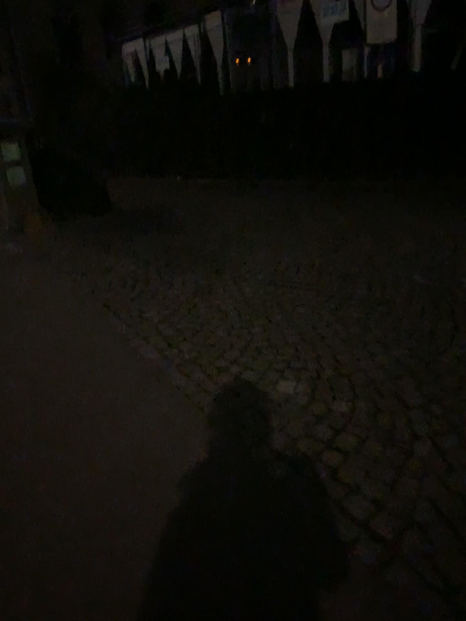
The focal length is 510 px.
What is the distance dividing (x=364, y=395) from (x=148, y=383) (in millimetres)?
1011

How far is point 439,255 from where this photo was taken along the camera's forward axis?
12.9 ft

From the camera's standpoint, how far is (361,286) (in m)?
3.45

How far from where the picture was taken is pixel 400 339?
2.73 meters

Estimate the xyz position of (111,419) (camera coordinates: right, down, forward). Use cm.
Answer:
(-52, 50, 224)

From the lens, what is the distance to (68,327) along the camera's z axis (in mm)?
3119

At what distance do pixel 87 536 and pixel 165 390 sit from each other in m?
0.83

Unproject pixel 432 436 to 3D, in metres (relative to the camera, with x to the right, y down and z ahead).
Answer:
(0.78, 0.52, 2.01)

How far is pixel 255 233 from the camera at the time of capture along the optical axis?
485 centimetres

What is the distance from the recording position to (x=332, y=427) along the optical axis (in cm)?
212

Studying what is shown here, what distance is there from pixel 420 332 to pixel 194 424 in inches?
54.1

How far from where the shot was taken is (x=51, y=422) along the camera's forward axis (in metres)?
2.27

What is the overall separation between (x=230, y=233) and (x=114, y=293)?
5.43 ft

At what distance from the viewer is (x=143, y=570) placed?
156cm

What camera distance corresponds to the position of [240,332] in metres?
2.92

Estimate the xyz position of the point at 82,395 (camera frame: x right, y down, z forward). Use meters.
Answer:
(-0.70, 0.43, 2.43)

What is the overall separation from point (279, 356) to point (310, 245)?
1.97 meters

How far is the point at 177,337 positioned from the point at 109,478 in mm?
1098
